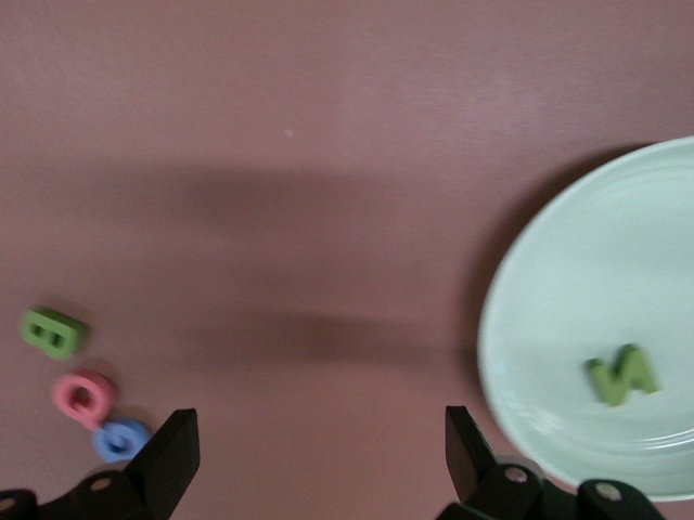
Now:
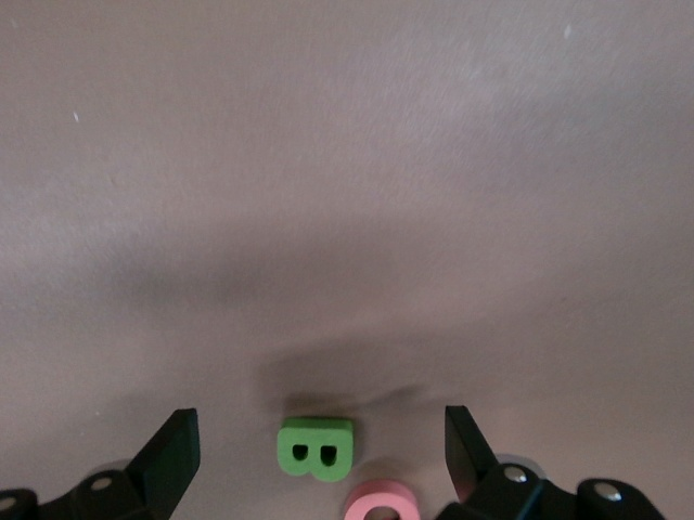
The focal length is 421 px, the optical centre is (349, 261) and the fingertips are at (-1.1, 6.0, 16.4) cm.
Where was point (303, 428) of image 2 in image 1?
[44, 316]
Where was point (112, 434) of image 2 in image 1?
out of view
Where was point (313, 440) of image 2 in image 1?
[49, 326]
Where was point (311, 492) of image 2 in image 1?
[44, 361]
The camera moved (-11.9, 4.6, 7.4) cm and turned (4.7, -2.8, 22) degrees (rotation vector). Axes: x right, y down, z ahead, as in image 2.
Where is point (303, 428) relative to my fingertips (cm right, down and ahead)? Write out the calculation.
In image 1: (44, 316)
Lens distortion: small
Without the rotation = (44, 316) rotated by (-4.7, 2.8, -22) degrees = (115, 455)
Shift in x = 115 - 303 = -188 px
Pixels from centre = 115 - 349 = -234 px
Depth = (focal length * move right - pixels from centre * move ahead) / shift = (421 * (-11.9) - (-234) * 7.4) / (-188) = (-5009.9 - (-1731.6)) / (-188) = -3278.3 / (-188) = 17.4 cm
Right of the camera = (x - centre x) * depth / focal length = (303 - 349) * 17.4 / 421 = -1.9 cm
Down from the camera = (y - centre y) * depth / focal length = (428 - 261) * 17.4 / 421 = 6.9 cm
From the fingertips = (right, down, depth) - fingertips = (-1.9, 6.9, 17.4) - (-1.1, 6.0, 16.4) = (-0.8, 0.9, 1.0) cm
Is that point where the fingertips would close? maybe
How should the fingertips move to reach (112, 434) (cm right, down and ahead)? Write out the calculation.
In image 1: out of view, so can't triangulate
Depth: about 17.9 cm
Right of the camera: about -10.2 cm
Down from the camera: about 7.5 cm
From the fingertips = (right, down, depth) - fingertips = (-10.2, 7.5, 17.9) - (-1.1, 6.0, 16.4) = (-9.1, 1.5, 1.5) cm
Is that point where the fingertips would close? no
